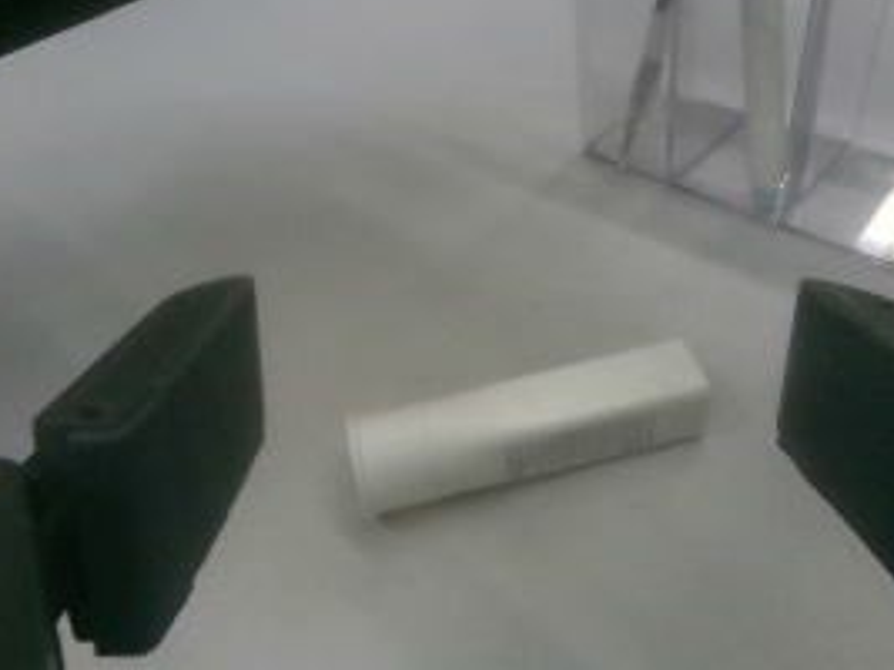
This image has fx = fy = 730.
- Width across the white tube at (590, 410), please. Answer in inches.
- Measured across, the white tube at (590, 410) comes to 0.9 inches.
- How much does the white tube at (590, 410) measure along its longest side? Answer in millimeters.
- The actual length of the white tube at (590, 410) is close to 86 millimeters.
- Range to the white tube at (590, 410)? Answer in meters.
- Relative to the camera, the white tube at (590, 410) sits at a depth of 0.176 meters.
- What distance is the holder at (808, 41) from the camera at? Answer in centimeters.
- The holder at (808, 41) sits 20.0 centimeters from the camera.
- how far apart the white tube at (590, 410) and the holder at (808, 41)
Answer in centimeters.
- The real-world distance between the white tube at (590, 410) and the holder at (808, 41) is approximately 11.9 centimeters.
